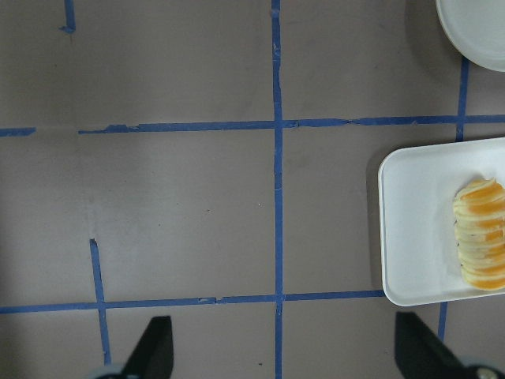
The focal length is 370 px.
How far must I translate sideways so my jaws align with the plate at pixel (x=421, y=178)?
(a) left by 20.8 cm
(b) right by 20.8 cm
b
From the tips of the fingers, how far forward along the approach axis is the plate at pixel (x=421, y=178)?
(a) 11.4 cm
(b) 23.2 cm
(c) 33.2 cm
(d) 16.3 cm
c
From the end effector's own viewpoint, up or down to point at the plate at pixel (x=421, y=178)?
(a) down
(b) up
b
